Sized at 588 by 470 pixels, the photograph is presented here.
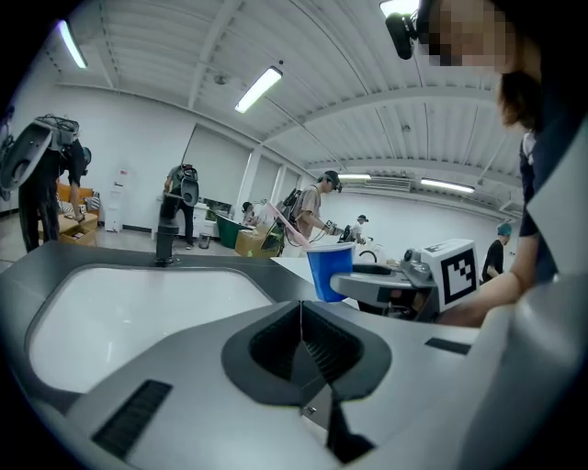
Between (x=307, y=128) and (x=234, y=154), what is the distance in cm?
196.6

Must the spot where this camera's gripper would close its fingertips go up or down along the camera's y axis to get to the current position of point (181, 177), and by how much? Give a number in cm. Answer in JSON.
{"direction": "up", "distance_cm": 90.8}

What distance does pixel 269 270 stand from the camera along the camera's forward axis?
0.488 m

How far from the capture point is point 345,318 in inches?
2.93

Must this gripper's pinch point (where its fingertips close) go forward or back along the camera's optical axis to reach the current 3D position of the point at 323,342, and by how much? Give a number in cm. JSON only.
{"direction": "back", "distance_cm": 3.2}

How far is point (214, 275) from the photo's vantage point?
347 mm

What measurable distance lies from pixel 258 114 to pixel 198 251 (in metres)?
2.950

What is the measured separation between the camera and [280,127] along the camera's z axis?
263.9 cm

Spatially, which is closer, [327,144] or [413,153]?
[413,153]

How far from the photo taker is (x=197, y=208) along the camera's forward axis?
2301 mm

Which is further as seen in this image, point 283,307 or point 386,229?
point 386,229

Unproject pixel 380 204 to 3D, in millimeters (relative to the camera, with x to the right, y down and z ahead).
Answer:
(2628, -961, 3922)

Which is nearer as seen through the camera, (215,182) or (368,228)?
(215,182)

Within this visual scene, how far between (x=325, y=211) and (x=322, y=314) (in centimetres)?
537.8

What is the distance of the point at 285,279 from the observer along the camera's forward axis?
1.464ft

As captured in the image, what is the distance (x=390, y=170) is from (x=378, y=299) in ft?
13.513

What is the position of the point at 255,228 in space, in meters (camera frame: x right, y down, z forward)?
(-0.884, -0.147, 2.949)

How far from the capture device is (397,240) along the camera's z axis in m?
3.524

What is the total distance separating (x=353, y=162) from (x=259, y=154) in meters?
2.507

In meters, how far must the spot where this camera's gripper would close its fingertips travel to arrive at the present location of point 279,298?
0.245

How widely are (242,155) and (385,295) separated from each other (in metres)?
4.109

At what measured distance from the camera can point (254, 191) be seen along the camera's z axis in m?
3.719

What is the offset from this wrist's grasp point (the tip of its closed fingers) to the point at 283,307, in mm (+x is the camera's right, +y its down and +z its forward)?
(-18, -1, -16)

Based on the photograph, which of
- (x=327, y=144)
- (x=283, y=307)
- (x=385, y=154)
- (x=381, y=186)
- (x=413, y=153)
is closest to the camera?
(x=283, y=307)

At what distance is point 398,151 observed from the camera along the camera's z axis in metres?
2.207

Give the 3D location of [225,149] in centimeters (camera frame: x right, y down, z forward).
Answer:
(-176.5, -213.6, 292.0)

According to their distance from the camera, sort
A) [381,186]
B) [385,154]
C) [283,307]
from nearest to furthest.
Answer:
[283,307] < [385,154] < [381,186]
